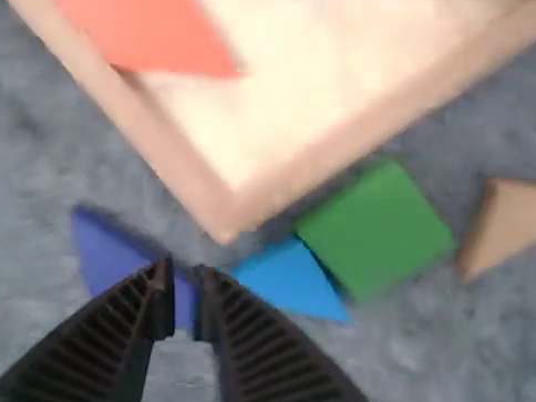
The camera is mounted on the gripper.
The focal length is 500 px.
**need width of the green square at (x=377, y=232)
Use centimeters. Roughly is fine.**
4 cm

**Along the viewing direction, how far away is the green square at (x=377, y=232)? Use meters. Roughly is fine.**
Estimated at 0.16 m.

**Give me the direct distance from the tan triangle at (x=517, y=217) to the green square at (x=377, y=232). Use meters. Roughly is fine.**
It's about 0.05 m.

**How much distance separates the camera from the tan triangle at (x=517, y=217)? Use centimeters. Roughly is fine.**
16 cm.

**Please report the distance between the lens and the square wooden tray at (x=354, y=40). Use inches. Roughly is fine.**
That's 6 in.

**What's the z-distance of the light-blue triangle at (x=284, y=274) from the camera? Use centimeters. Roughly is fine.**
Somewhere near 16 cm.

